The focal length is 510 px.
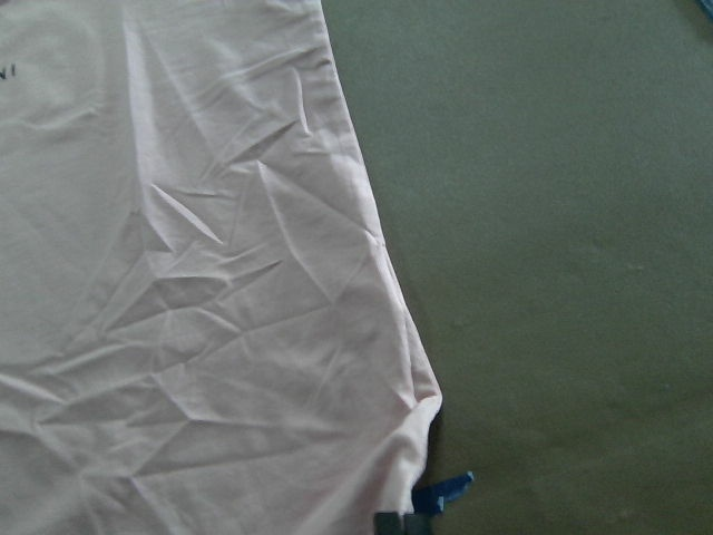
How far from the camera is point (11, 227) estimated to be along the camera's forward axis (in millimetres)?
265

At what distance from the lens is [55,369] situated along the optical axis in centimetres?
23.2

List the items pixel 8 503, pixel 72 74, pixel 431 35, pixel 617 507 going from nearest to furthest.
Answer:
1. pixel 617 507
2. pixel 8 503
3. pixel 431 35
4. pixel 72 74

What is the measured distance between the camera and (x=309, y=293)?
0.225 meters

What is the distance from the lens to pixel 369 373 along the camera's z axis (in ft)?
0.680

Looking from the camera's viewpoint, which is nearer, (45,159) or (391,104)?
(391,104)

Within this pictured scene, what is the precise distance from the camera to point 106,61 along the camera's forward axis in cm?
29.7

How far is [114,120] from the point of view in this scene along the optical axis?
0.919 feet

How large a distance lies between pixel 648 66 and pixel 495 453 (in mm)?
189

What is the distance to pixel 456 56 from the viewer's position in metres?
0.259

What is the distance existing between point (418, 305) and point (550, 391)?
0.061 metres

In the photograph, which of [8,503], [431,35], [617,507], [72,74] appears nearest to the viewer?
[617,507]

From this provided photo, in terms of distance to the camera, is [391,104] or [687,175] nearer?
[687,175]

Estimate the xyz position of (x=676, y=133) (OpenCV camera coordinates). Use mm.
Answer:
(139, -58, 224)

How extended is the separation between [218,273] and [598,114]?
188 millimetres

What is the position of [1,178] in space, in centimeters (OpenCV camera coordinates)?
(-19.3, -4.7, 27.9)

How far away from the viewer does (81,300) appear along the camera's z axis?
0.796ft

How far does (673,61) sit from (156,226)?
0.256m

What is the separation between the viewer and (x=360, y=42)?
272 millimetres

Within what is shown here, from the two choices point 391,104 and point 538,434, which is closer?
point 538,434

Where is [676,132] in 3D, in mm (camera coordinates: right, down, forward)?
(139, -59, 225)

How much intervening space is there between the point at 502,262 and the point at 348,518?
0.385 feet

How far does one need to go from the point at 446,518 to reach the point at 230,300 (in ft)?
0.411
